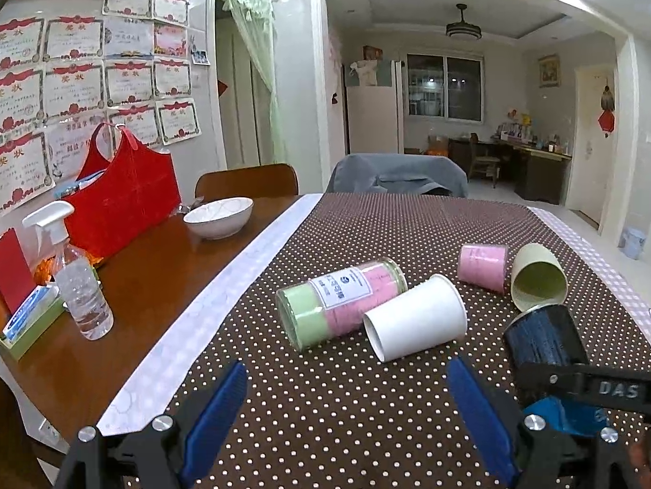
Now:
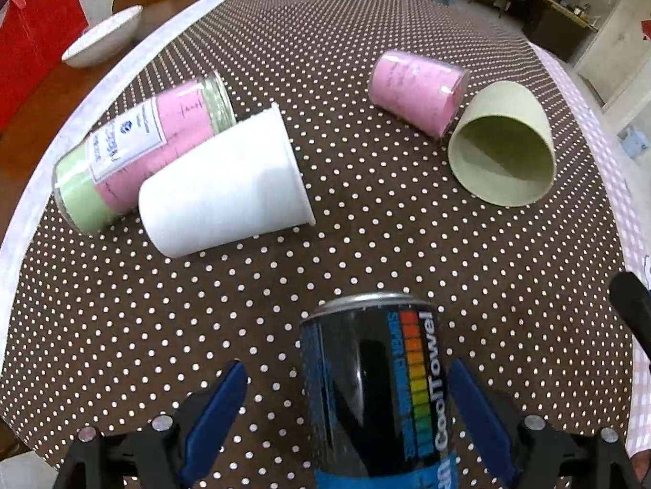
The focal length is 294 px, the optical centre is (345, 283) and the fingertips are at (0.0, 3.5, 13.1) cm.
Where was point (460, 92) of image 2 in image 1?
[506, 259]
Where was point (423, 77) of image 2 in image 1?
[488, 256]
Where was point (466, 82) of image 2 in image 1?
[509, 253]
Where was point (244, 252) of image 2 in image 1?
[430, 355]
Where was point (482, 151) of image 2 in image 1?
[526, 291]
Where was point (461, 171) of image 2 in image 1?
[520, 305]
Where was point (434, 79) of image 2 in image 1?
[494, 256]
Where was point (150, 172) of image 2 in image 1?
[362, 310]
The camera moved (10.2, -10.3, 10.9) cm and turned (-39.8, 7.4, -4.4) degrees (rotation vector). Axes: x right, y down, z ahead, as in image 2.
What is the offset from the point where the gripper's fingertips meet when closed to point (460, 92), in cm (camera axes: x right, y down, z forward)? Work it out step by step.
In image 1: (506, 259)
Lens distortion: too large to triangulate
Estimated depth ≈ 17.5 cm
Right of the camera ≈ 8.7 cm
Down from the camera ≈ -14.5 cm
Offset = (right, down, depth) − fingertips = (8.7, -14.5, 17.5) − (0.0, 3.5, 13.1) = (8.7, -18.0, 4.4) cm
Between the fingers? no
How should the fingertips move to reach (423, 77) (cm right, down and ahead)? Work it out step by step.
In image 1: (488, 256)
Lens distortion: too large to triangulate
Estimated depth ≈ 16.8 cm
Right of the camera ≈ 5.6 cm
Down from the camera ≈ -14.9 cm
Offset = (right, down, depth) − fingertips = (5.6, -14.9, 16.8) − (0.0, 3.5, 13.1) = (5.6, -18.4, 3.7) cm
Between the fingers? no
